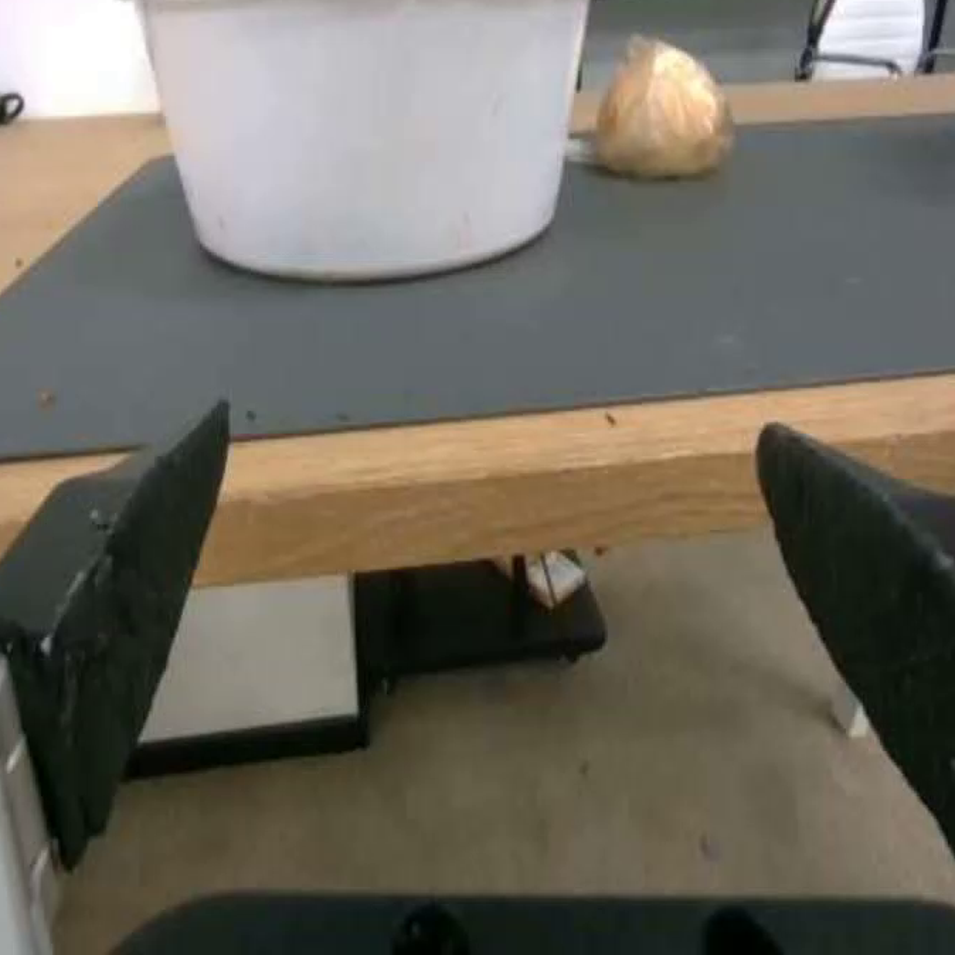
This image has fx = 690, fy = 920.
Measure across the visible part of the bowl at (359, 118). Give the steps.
Physical size ≈ 18.4 cm
Edges: (163, 117), (569, 121)
Size in pixels = √((569 − 163)² + (121 − 117)²) = 406 px
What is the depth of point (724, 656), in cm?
126.5
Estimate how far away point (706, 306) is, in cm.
27.8
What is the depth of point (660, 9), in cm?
286.8
